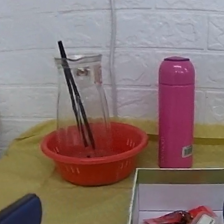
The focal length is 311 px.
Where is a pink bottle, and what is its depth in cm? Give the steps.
Pixel: (176, 112)
Edges: (158, 112), (194, 112)
Size in pixels = 194 − 158 = 36 px
Actual size ≈ 6.3 cm
Distance from the camera = focal length × actual size ÷ size in pixels = 311 × 6.3 ÷ 36 = 54.4 cm
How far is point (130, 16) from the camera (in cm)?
57.1
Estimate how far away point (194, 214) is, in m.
0.398
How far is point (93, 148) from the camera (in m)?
0.514
